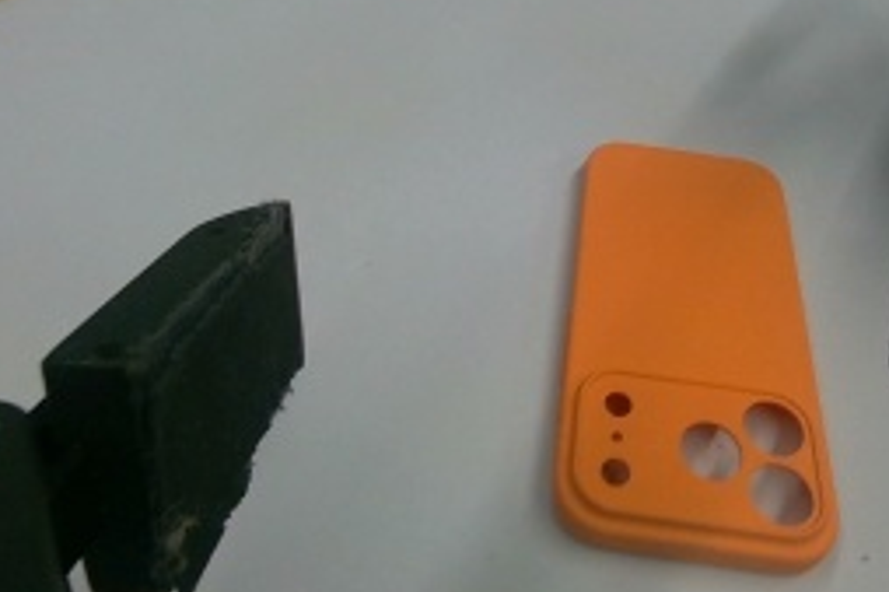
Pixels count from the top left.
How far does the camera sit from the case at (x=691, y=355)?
The picture puts the case at (x=691, y=355) at a depth of 22.8 centimeters.

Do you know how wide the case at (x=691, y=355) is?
From the image, the width of the case at (x=691, y=355) is estimated at 7.5 centimeters.

